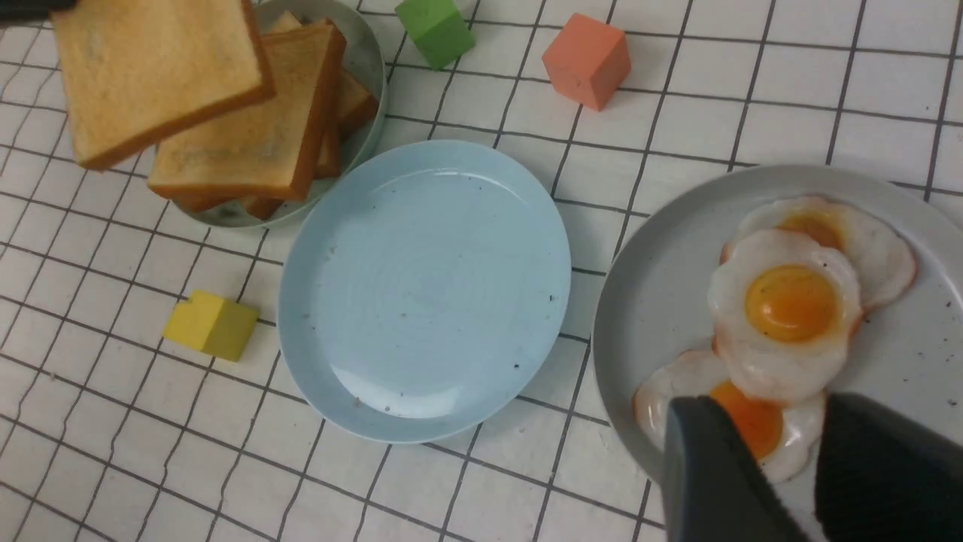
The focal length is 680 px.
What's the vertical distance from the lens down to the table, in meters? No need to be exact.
0.36

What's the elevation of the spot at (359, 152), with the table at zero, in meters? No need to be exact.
0.02

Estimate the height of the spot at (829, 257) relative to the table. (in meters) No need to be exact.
0.02

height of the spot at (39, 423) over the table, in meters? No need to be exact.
0.00

